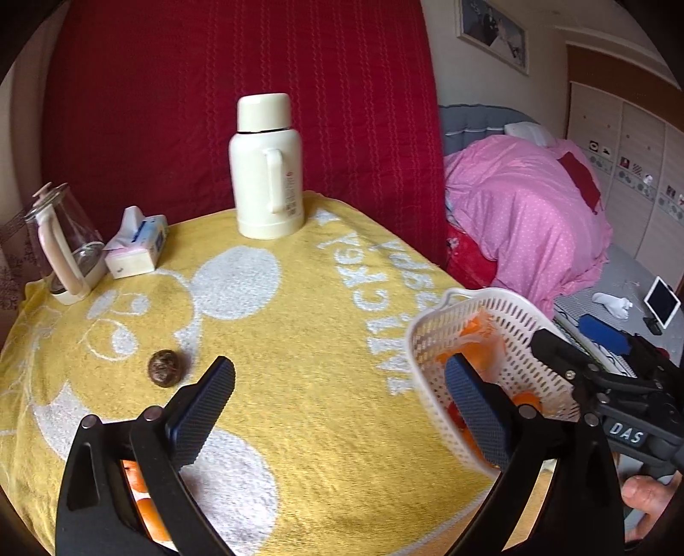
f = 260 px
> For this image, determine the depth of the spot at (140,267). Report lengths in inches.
13.5in
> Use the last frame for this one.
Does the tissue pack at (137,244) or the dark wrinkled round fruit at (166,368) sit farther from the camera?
The tissue pack
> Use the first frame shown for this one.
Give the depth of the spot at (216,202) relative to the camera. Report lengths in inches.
32.3in
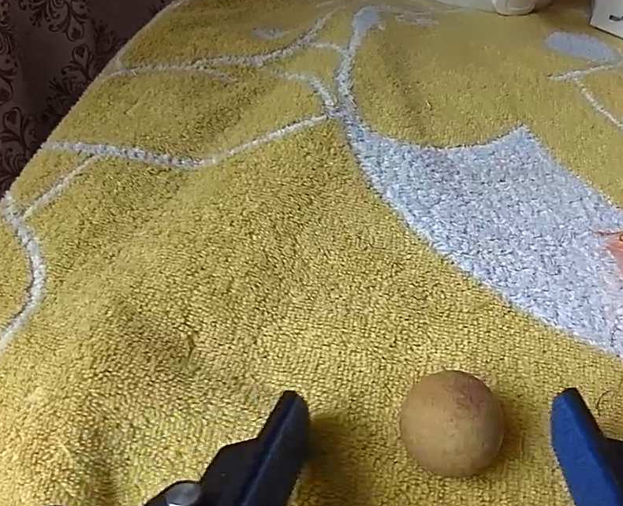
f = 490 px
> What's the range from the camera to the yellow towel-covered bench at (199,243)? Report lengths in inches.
6.9in
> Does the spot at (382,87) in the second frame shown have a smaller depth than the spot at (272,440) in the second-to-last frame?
No
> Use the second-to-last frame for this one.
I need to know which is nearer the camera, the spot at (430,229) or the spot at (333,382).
The spot at (333,382)
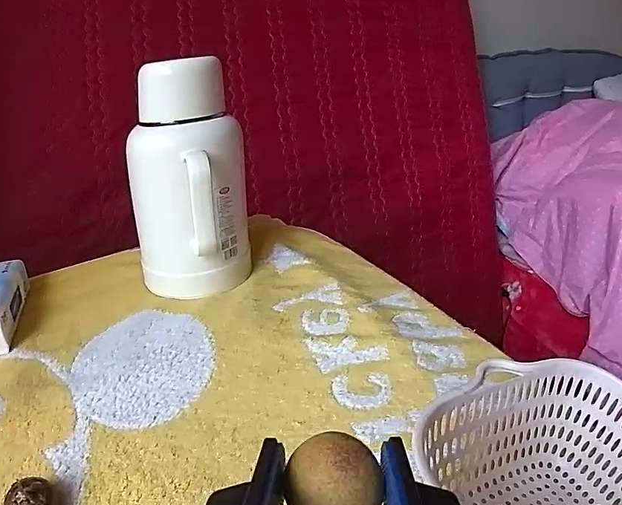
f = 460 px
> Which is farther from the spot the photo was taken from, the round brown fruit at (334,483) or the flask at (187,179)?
The flask
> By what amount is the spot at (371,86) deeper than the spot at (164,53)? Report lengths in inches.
7.2in
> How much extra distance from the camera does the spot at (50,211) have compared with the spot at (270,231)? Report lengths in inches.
9.4in
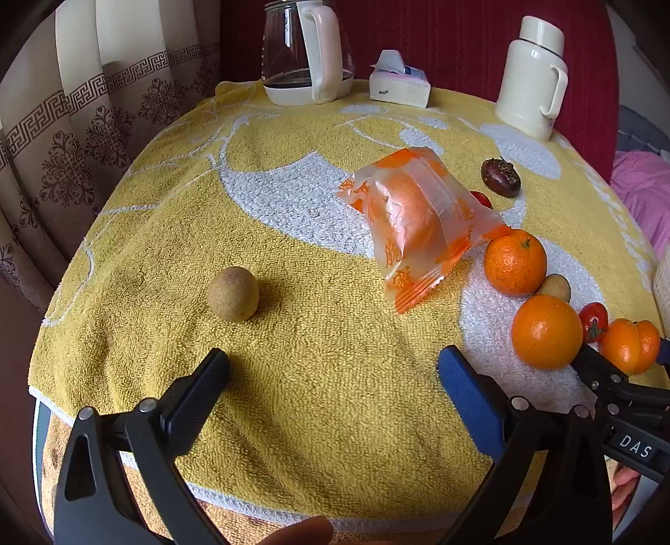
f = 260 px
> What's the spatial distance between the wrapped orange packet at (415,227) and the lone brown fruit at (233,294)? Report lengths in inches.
3.6in
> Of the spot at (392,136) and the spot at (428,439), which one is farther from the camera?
The spot at (392,136)
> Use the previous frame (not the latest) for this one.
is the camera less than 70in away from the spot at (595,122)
Yes
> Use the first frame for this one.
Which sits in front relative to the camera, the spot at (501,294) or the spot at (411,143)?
The spot at (501,294)
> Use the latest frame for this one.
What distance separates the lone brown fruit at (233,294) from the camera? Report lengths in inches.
4.4in
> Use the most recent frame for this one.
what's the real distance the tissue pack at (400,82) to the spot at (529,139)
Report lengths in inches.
9.0in
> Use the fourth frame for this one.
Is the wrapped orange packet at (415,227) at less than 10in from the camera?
Yes
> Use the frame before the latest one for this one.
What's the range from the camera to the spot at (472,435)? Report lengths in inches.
9.3in
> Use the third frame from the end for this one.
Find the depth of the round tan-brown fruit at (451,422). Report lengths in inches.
4.2in
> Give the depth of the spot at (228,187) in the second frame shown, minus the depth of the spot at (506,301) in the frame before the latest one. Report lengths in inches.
-43.5in
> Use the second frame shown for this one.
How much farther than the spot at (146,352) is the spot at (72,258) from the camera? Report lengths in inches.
1.2in
